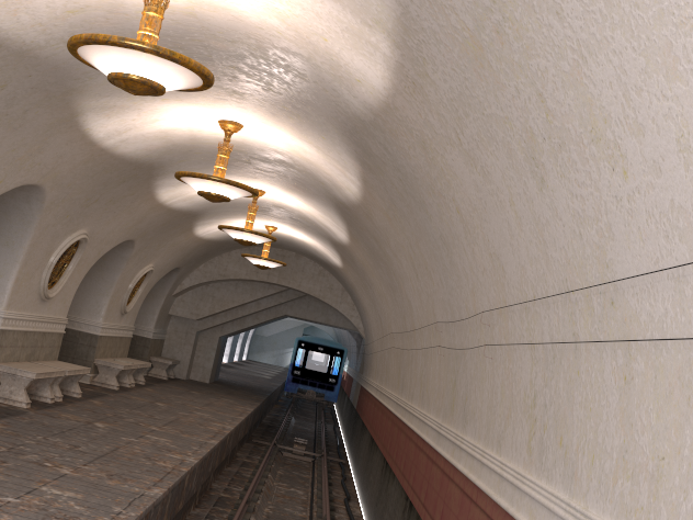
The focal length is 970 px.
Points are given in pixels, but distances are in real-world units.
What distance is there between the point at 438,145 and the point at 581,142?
2.66 meters

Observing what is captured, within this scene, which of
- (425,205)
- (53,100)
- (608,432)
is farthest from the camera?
(53,100)

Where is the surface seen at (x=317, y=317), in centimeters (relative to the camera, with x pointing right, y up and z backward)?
(-84, -166, -2799)

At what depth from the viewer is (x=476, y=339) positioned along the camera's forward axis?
25.0 ft

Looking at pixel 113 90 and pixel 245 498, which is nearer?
pixel 113 90

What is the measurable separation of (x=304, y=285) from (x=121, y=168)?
42.1ft

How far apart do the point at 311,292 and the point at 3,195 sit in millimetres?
13842

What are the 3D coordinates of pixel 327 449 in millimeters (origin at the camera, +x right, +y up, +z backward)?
(-537, -5208, -26790)

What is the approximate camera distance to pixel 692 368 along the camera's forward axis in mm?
3288

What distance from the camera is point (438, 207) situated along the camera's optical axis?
781cm

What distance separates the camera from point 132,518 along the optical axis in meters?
7.71

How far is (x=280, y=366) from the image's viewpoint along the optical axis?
203 feet

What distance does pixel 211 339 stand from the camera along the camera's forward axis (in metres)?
27.8

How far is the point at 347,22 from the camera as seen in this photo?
6.24m

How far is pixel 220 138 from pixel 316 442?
17.6 m

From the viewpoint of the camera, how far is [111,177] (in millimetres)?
13231

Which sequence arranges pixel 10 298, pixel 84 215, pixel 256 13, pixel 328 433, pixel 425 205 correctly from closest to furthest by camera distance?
pixel 256 13
pixel 425 205
pixel 10 298
pixel 84 215
pixel 328 433

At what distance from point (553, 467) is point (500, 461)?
125 centimetres

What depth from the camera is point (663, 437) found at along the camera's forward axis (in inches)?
139

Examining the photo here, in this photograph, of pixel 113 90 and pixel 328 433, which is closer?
pixel 113 90

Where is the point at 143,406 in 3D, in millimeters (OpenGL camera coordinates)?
(-3568, -2571, -16826)

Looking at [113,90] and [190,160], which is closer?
[113,90]

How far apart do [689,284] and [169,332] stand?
968 inches
